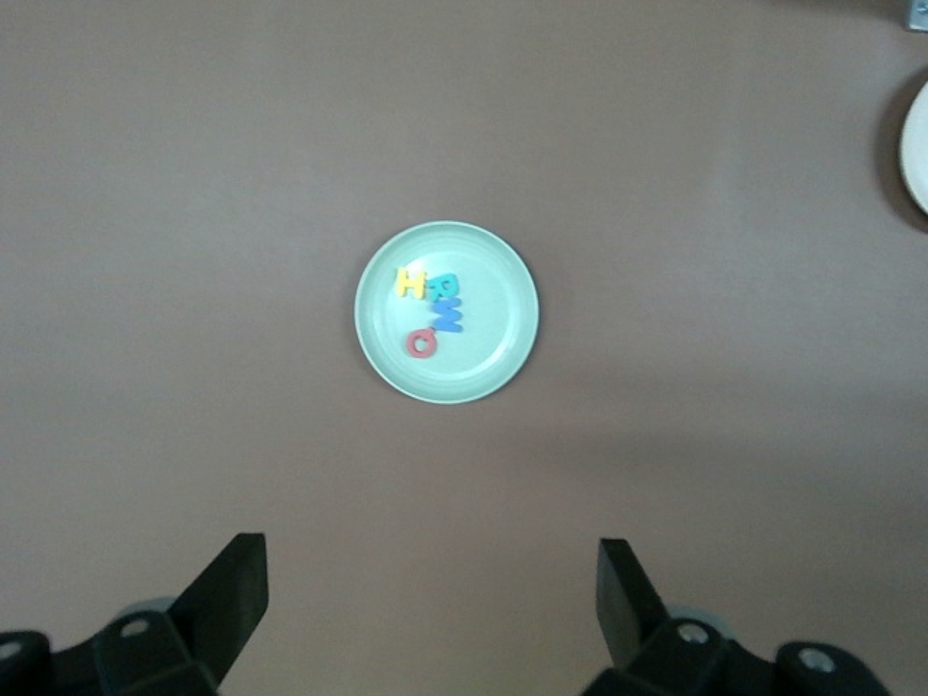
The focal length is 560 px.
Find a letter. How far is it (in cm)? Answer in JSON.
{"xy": [427, 334], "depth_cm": 63.6}
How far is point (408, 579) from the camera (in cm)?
67.6
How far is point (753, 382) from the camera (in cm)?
65.2
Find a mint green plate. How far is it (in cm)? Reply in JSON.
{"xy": [482, 347], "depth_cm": 63.8}
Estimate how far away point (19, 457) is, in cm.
65.5
